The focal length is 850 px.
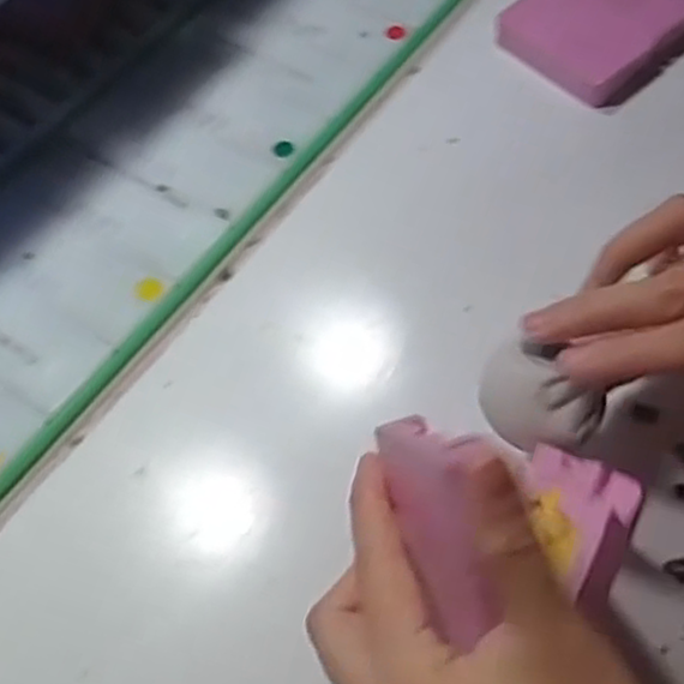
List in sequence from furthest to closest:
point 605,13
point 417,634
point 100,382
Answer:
point 605,13 > point 100,382 > point 417,634

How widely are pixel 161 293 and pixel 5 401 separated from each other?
0.076 metres

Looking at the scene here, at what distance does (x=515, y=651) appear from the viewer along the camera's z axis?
21.4cm

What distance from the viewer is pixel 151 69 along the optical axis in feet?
1.481

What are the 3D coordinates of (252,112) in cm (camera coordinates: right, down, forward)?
(-4.5, -11.6, 42.4)

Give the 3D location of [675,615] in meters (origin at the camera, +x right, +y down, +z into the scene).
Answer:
(0.114, 0.092, 0.296)

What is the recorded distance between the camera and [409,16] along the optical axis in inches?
17.58

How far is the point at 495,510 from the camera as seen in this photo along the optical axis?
0.711ft

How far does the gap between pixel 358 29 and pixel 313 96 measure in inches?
2.11

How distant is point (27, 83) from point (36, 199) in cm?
9.5

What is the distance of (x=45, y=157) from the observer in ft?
1.397

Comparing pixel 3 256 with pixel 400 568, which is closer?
pixel 400 568

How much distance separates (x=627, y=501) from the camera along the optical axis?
0.794ft

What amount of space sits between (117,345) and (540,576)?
215 mm

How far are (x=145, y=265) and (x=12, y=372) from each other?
0.070 meters

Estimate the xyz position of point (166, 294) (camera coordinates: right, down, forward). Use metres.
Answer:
(-0.077, -0.021, 0.375)

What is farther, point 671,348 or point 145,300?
point 145,300

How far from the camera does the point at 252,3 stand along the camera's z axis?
18.23 inches

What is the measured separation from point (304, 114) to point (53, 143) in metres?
0.128

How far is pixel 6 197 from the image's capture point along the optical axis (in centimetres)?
41.4

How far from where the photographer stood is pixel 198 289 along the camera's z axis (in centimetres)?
38.2

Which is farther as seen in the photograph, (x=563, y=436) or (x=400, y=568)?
(x=563, y=436)

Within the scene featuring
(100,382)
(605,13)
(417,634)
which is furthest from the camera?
(605,13)
